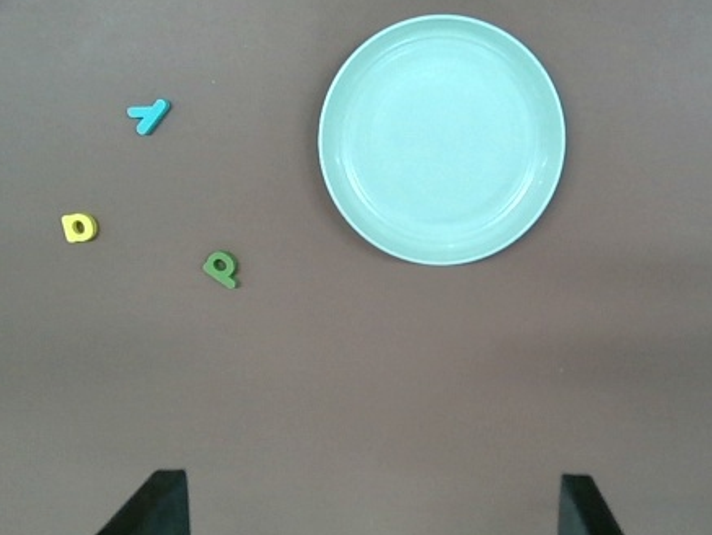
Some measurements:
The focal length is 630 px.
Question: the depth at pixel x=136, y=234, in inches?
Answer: About 22.5 inches

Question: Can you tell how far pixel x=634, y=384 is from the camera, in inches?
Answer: About 22.0 inches

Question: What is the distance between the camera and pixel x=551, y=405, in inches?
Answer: About 22.5 inches

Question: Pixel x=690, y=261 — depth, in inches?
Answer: About 20.8 inches

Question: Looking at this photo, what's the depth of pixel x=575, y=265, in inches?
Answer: About 21.2 inches

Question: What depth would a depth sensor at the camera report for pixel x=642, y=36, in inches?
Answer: About 19.3 inches

